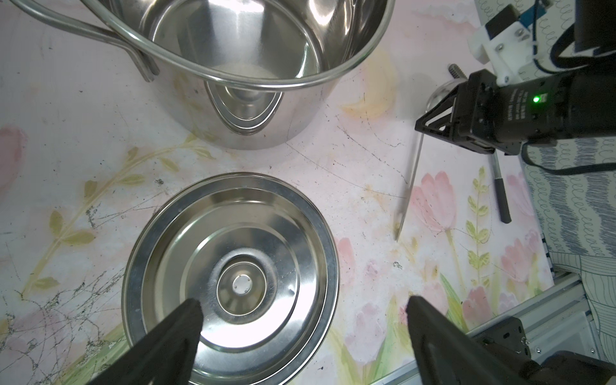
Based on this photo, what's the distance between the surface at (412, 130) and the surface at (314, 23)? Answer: Close to 9.4 inches.
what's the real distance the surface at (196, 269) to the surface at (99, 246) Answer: Roughly 4.3 inches.
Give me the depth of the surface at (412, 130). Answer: 15.5 inches or so.
